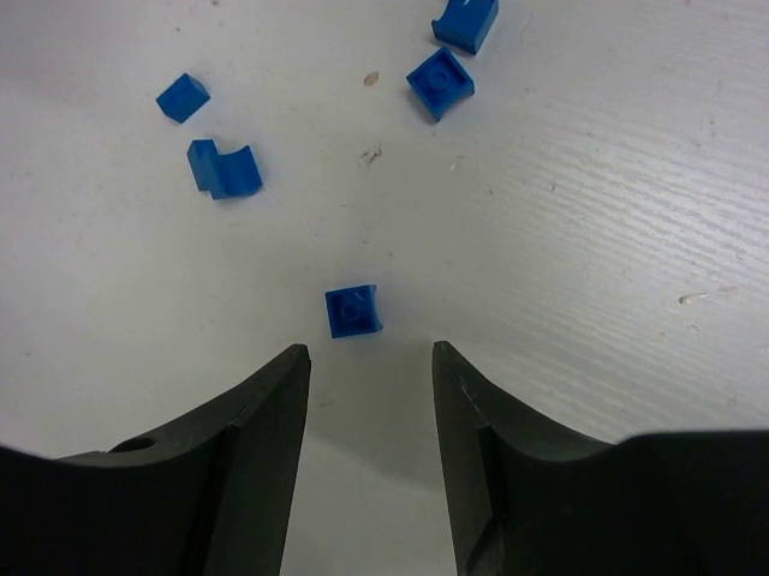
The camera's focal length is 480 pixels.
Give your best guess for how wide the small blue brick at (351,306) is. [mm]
16
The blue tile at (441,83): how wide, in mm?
15
